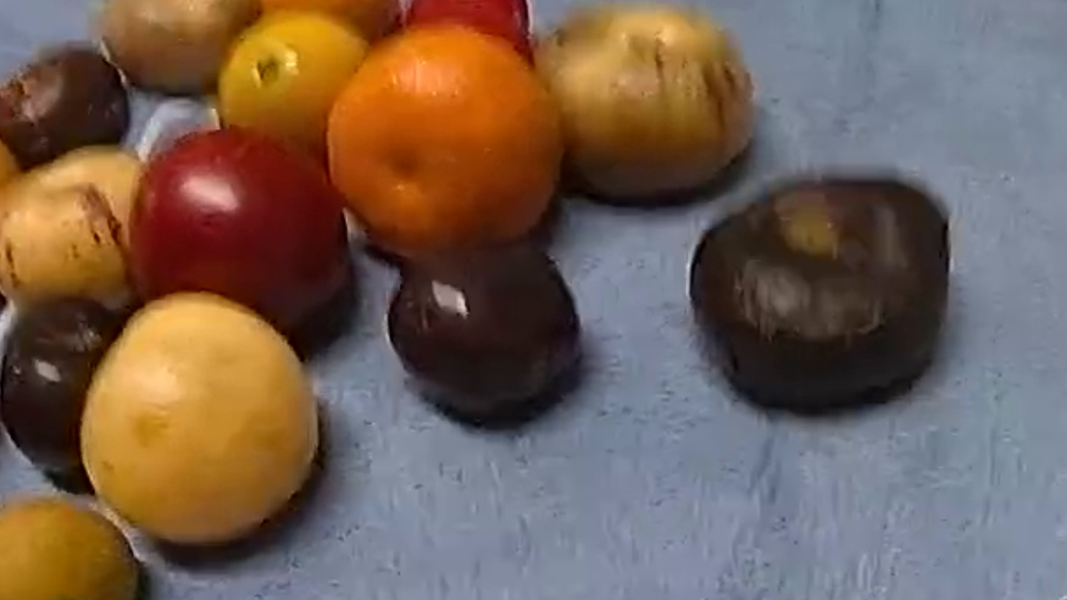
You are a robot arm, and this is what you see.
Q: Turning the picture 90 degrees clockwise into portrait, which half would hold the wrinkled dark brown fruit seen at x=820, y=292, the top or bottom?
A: Bottom.
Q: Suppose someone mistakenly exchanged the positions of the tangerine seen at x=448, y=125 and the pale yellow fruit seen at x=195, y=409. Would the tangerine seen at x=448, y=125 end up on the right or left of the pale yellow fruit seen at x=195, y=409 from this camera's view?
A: Left.
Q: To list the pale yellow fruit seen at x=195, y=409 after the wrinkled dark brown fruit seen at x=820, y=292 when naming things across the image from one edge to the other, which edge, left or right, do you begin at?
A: Right.
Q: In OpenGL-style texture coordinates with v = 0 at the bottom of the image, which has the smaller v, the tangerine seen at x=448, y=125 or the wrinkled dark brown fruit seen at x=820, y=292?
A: The wrinkled dark brown fruit.
